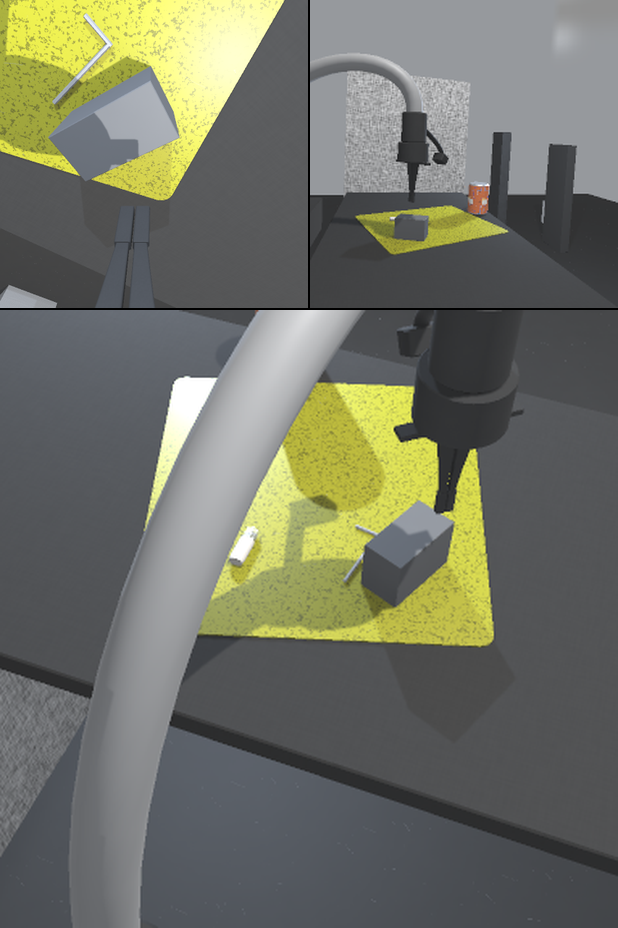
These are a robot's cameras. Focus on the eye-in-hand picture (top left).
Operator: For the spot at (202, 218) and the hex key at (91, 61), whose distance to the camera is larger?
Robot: spot at (202, 218)
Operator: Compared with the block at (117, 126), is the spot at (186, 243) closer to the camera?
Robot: no
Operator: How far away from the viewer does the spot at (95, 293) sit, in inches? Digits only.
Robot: 73.5
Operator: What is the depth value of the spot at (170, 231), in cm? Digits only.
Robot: 28.7
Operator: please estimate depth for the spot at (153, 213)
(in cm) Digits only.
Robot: 27.2
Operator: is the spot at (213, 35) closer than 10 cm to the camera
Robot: no
